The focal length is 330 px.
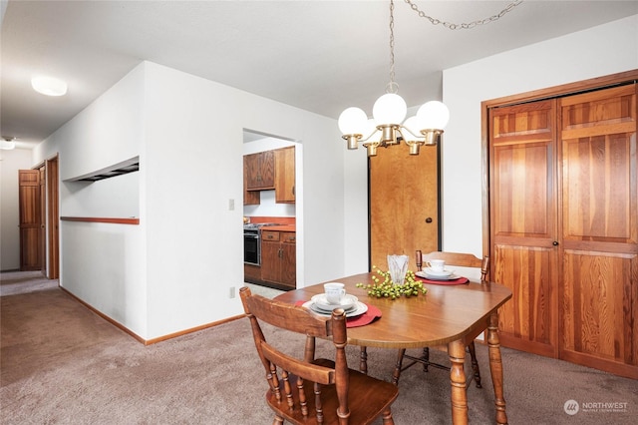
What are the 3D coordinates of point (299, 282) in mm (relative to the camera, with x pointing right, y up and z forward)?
(-251, -908, 4207)

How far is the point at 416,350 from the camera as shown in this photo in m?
2.64

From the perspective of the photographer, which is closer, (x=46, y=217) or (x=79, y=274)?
(x=79, y=274)

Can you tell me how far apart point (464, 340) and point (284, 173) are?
4.11 meters

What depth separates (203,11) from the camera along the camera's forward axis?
6.95 ft

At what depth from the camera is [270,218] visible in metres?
5.84

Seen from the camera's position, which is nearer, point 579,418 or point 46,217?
point 579,418

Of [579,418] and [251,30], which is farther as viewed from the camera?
[251,30]

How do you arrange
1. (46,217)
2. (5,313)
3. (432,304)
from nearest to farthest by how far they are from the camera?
1. (432,304)
2. (5,313)
3. (46,217)

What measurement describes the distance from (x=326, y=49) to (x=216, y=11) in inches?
34.6

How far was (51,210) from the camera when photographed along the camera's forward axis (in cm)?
539

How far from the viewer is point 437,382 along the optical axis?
6.95ft

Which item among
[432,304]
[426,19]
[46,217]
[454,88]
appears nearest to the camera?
[432,304]

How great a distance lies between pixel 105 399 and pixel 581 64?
3.90 m

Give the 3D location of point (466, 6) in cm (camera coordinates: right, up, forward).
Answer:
(94, 132, 208)

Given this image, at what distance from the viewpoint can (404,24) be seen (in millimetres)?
2266

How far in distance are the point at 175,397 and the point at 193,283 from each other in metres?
1.25

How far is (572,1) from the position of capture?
6.65 feet

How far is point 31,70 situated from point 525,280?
4.67m

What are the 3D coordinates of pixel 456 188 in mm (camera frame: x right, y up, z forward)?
(1249, 223, 2969)

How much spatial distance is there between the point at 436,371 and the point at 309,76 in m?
2.74

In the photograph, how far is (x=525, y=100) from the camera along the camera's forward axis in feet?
8.55

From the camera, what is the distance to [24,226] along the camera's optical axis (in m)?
6.43
